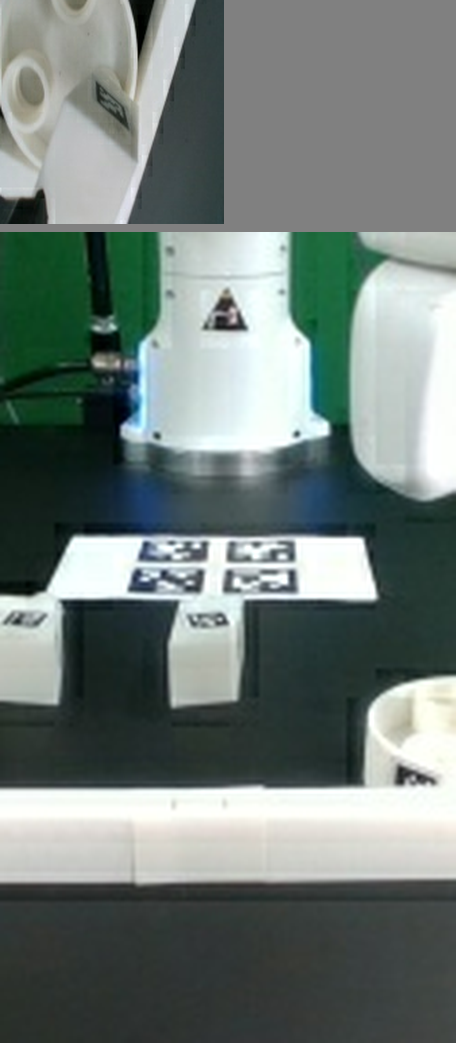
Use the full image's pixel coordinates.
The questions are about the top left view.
By my estimate, pixel (14, 58) is 16.6 cm from the camera.
The distance of pixel (30, 169) from the seat located at (53, 52) is about 5.3 cm.
The distance of the white rail located at (174, 45) from pixel (164, 166) is about 7.8 cm.
